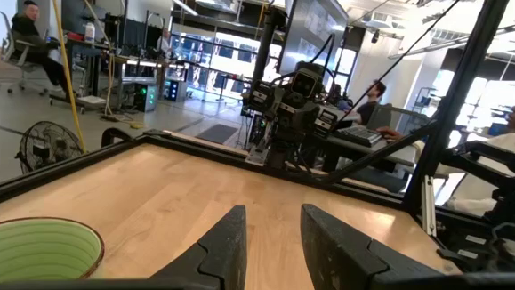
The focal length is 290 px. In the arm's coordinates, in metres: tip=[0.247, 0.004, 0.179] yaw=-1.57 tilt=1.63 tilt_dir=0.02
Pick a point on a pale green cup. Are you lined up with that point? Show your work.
Pale green cup: at (26, 248)
Where the gripper would land if lowered vertically: below the picture
Gap right in the picture ≈ -0.153 m
Gap up in the picture ≈ 0.086 m
Picture right, in the arm's axes = (cos(yaw), sin(yaw)) = (cos(-1.57), sin(-1.57)) = (0.001, -1.000)
Picture up, in the arm's axes = (-sin(yaw), cos(yaw)) = (1.000, 0.001)
Move = gap right × picture right + gap up × picture up = -0.153 × (0.001, -1.000) + 0.086 × (1.000, 0.001) = (0.086, 0.153) m
Target = tip + move = (0.247, 0.004) + (0.086, 0.153) = (0.333, 0.157) m
Length of the move = √(0.086² + 0.153²) = 0.176 m
Lined up (within 0.02 m)? 0.176 ≥ 0.02, so no
